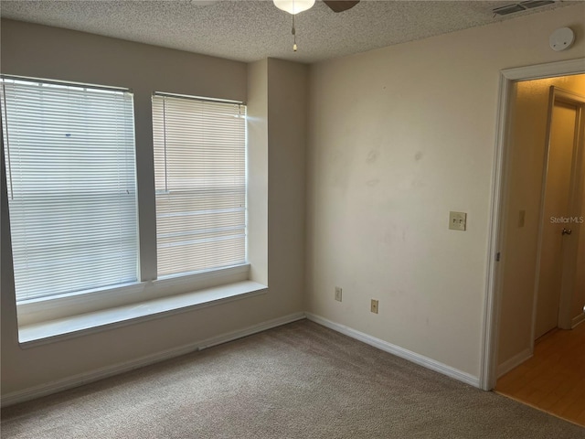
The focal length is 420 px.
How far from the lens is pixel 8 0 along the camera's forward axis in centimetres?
230

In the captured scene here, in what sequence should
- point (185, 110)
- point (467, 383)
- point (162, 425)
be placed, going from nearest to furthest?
point (162, 425) → point (467, 383) → point (185, 110)

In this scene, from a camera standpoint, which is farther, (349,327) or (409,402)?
(349,327)

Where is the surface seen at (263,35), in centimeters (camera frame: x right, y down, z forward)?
(-20, -128, 292)

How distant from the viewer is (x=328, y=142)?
3793mm

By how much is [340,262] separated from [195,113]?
1.82 m

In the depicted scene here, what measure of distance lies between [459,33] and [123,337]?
3.17 meters

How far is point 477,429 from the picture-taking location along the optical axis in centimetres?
244

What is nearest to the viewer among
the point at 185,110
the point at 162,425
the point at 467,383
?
the point at 162,425

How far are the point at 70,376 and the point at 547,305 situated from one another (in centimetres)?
392

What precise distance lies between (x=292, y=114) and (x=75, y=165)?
186 cm

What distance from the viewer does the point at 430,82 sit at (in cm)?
302

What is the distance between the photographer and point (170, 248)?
11.7ft

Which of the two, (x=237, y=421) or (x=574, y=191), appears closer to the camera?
(x=237, y=421)

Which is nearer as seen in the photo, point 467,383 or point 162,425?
point 162,425

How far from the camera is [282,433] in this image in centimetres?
239

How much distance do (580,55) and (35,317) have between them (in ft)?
12.5

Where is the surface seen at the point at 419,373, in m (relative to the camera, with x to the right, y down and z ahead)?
(0.93, 1.13, 3.09)

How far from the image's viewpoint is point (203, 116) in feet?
12.0

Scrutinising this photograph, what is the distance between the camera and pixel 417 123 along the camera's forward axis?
312 cm

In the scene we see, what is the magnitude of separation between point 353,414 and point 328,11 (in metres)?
2.41

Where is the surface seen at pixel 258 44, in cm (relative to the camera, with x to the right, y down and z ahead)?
(-26, -132, 316)

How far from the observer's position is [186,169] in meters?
3.60
